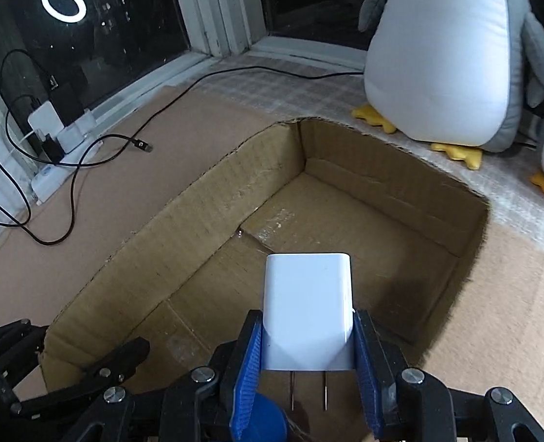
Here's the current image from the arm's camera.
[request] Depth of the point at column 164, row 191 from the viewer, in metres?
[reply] 0.295 m
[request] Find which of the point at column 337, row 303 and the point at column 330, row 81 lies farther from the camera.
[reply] The point at column 330, row 81
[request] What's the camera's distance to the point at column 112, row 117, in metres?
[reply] 0.436 m
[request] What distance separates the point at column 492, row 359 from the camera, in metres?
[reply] 0.140 m
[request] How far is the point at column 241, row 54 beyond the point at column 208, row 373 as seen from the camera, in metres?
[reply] 0.441 m
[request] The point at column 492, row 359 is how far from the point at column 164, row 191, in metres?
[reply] 0.319 m
